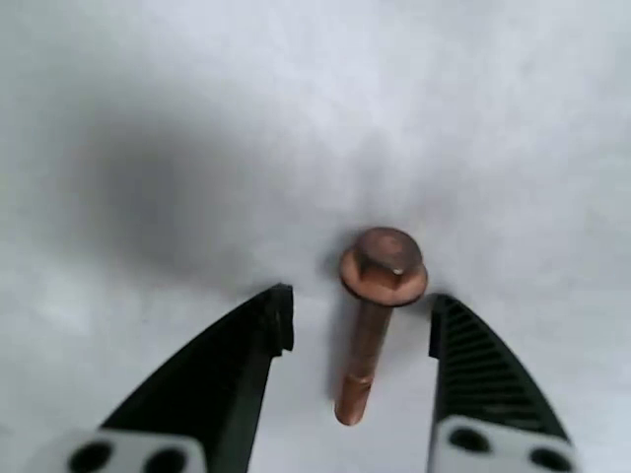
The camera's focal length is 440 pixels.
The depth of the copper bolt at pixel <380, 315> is 0.129 meters.
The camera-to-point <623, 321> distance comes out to 0.132 meters.
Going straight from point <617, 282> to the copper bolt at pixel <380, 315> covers 0.066 meters.
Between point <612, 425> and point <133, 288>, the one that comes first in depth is point <133, 288>.
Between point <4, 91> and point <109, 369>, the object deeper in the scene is point <109, 369>.
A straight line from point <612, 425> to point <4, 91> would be 0.212 meters long.
